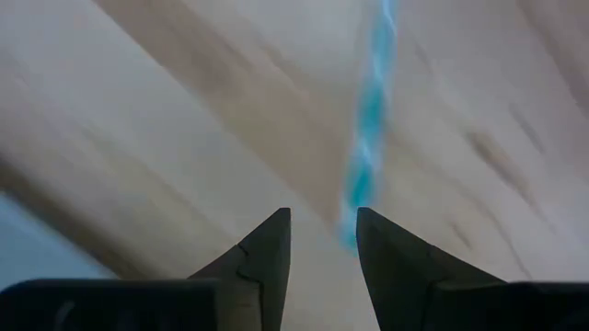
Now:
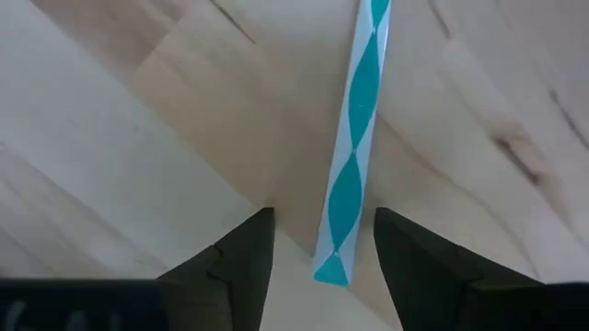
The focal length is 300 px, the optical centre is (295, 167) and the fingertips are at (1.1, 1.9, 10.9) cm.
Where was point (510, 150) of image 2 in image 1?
[486, 153]
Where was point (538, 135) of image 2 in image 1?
[505, 143]
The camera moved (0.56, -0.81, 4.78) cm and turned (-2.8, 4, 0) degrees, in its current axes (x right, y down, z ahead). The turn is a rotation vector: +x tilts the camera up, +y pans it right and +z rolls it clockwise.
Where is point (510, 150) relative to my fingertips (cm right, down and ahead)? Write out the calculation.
Same point in image 1: (486, 153)
Lens distortion: small
Without the rotation = (486, 153) rotated by (2.8, -4, 0) degrees = (458, 139)
Parallax in x = 458 - 510 = -52 px
Pixels from centre = 458 - 295 = 163 px
Depth = (focal length * move right - pixels from centre * move ahead) / parallax = (300 * 0.56 - 163 * 4.78) / (-52) = (168 - 779.14) / (-52) = -611.14 / (-52) = 11.8 cm
Right of the camera = (x - centre x) * depth / focal length = (510 - 295) * 11.8 / 300 = 8.5 cm
Down from the camera = (y - centre y) * depth / focal length = (150 - 167) * 11.8 / 300 = -0.7 cm
Offset = (right, down, depth) - fingertips = (8.5, -0.7, 11.8) - (1.1, 1.9, 10.9) = (7.4, -2.6, 0.9) cm
Between the fingers? no
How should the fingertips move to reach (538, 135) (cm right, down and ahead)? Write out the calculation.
Same point in image 1: (505, 143)
Lens distortion: small
Without the rotation = (505, 143) rotated by (2.8, -4, 0) degrees = (476, 130)
Parallax in x = 476 - 538 = -62 px
Pixels from centre = 476 - 295 = 181 px
Depth = (focal length * move right - pixels from centre * move ahead) / parallax = (300 * 0.56 - 181 * 4.78) / (-62) = (168 - 865.18) / (-62) = -697.18 / (-62) = 11.2 cm
Right of the camera = (x - centre x) * depth / focal length = (538 - 295) * 11.2 / 300 = 9.1 cm
Down from the camera = (y - centre y) * depth / focal length = (135 - 167) * 11.2 / 300 = -1.2 cm
Offset = (right, down, depth) - fingertips = (9.1, -1.2, 11.2) - (1.1, 1.9, 10.9) = (8.0, -3.1, 0.3) cm
Between the fingers? no
